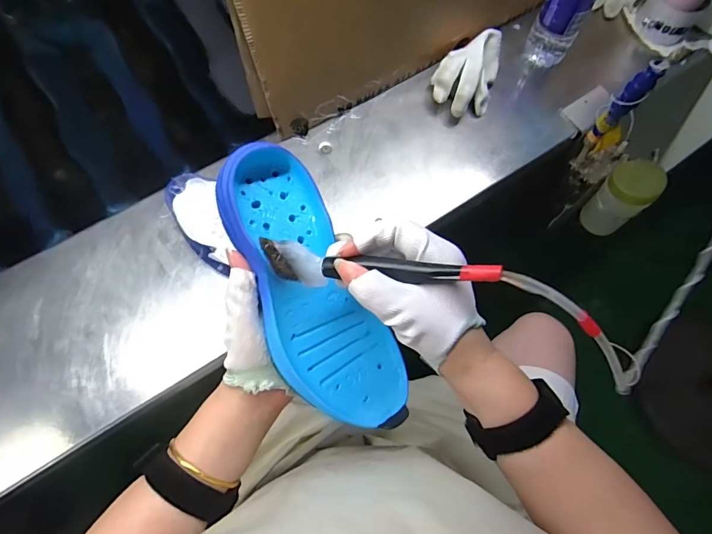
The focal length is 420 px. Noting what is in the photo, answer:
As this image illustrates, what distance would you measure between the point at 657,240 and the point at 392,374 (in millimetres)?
1054

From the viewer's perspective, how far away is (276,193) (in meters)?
0.34

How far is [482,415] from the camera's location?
29.0 cm

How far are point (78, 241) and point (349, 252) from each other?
0.43 m

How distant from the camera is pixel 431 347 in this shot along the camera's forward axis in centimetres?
27.1

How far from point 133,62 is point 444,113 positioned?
1.875 feet

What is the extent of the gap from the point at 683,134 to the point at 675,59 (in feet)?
1.57

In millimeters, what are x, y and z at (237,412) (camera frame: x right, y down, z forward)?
(-88, 109, 322)

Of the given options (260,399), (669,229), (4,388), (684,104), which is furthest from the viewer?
(669,229)

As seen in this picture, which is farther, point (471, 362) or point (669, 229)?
point (669, 229)

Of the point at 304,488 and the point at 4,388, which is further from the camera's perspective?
the point at 4,388

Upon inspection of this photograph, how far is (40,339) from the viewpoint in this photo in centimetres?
50.2

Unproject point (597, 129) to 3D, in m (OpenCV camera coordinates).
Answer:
(0.333, -0.189, 0.565)

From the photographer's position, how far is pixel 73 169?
725mm

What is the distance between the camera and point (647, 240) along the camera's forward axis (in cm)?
110.4

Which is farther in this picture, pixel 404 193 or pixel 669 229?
pixel 669 229

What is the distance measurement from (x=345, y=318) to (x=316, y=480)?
0.396 ft

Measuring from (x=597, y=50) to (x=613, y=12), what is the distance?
0.181 ft

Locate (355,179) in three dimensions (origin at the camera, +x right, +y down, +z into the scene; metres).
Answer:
(0.000, -0.119, 0.572)

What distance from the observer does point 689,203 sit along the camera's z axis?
976 millimetres

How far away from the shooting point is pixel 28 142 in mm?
706

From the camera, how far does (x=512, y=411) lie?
0.893 ft

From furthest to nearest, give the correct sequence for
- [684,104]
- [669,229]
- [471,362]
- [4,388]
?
[669,229], [684,104], [4,388], [471,362]
